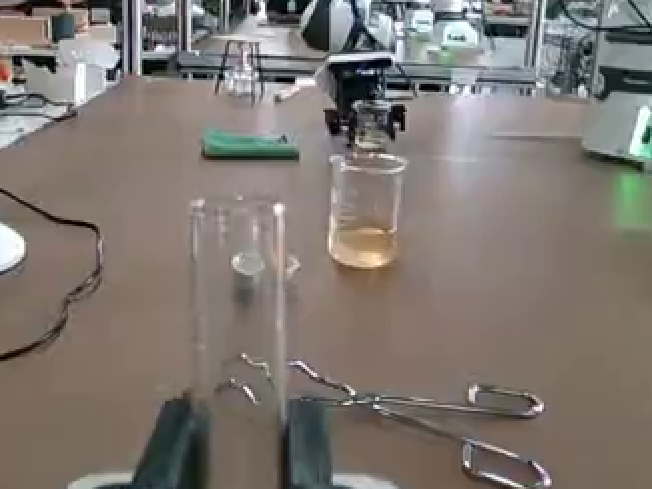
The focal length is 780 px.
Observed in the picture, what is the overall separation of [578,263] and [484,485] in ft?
1.36

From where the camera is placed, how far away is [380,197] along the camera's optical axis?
73.9cm

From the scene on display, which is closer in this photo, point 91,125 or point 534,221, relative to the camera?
point 534,221

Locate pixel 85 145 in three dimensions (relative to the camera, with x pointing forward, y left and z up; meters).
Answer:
(1.198, 0.378, 0.156)

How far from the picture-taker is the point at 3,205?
880mm

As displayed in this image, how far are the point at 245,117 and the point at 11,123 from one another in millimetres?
431

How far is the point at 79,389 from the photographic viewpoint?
515mm

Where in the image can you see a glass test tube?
(239, 279)

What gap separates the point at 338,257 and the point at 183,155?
18.51 inches

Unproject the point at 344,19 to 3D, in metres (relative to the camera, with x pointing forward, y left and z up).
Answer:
(1.446, -0.033, 0.426)

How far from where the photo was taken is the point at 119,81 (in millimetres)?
1850

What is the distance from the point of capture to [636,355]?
61.6 centimetres

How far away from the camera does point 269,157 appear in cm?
117.4

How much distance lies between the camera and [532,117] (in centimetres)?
165.3

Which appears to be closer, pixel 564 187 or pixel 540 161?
pixel 564 187

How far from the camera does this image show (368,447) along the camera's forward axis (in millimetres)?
475

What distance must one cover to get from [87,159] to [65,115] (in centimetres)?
36.9

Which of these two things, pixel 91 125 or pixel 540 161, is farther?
pixel 91 125
